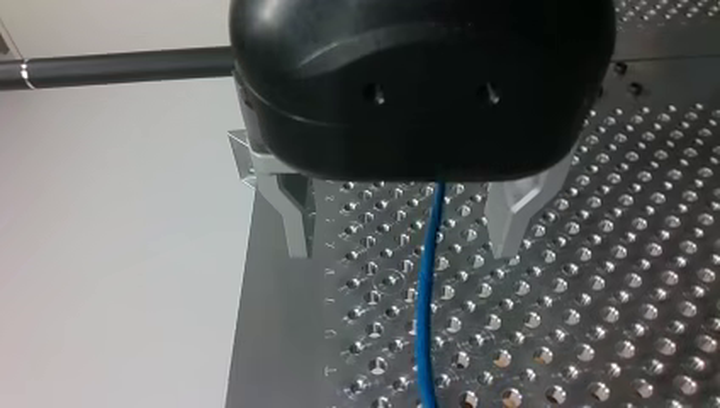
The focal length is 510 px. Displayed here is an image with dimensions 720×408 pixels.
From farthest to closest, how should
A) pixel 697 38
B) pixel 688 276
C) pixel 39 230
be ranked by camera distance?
1. pixel 697 38
2. pixel 39 230
3. pixel 688 276

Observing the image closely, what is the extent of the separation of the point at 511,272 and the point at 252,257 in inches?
5.85

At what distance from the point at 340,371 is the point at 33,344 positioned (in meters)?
0.176

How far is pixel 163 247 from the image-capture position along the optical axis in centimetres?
33.3

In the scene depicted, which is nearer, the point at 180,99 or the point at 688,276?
the point at 688,276

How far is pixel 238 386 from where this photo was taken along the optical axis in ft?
0.814

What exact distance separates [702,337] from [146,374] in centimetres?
28.1

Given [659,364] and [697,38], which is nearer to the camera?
[659,364]

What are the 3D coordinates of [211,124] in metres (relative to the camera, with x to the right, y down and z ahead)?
(-0.127, -0.078, 0.424)

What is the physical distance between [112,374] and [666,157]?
0.363m

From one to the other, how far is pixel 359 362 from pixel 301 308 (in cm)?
4.5

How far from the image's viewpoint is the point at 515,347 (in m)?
0.255

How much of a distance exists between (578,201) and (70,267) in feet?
1.050

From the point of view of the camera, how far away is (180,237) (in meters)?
0.337

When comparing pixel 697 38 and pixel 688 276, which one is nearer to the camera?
pixel 688 276

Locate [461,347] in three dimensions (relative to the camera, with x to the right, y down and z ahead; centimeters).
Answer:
(4.7, 6.3, 25.6)

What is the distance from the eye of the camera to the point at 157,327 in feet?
0.952

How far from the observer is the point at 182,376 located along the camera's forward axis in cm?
26.7

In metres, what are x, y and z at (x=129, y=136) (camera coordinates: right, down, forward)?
(-0.193, -0.068, 0.423)

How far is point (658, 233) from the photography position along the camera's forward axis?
30.2cm

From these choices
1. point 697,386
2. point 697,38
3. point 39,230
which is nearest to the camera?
point 697,386

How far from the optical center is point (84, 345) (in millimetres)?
284

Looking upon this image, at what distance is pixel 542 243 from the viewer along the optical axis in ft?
0.980
